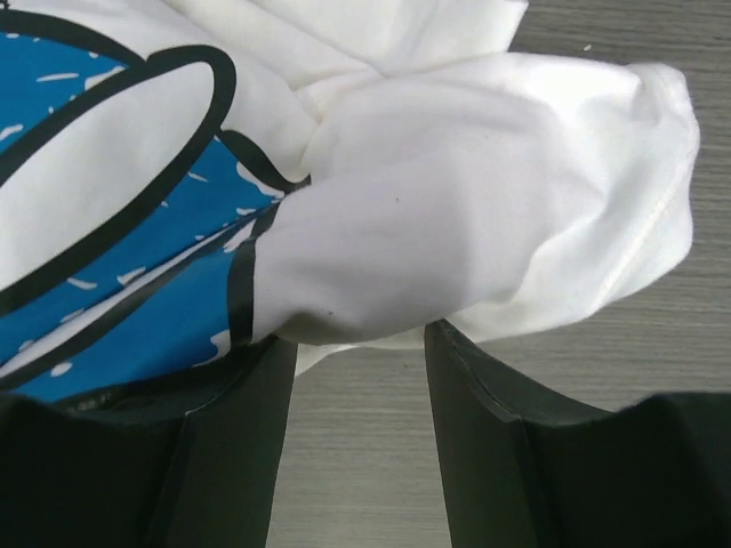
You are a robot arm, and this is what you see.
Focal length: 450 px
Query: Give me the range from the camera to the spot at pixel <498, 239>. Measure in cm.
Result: 13.1
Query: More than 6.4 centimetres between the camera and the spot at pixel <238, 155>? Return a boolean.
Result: True
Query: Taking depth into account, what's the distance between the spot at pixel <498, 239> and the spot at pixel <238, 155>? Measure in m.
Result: 0.081
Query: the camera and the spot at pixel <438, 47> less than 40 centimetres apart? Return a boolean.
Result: True
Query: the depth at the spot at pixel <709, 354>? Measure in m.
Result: 0.193
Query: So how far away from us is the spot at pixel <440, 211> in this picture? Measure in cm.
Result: 12.6
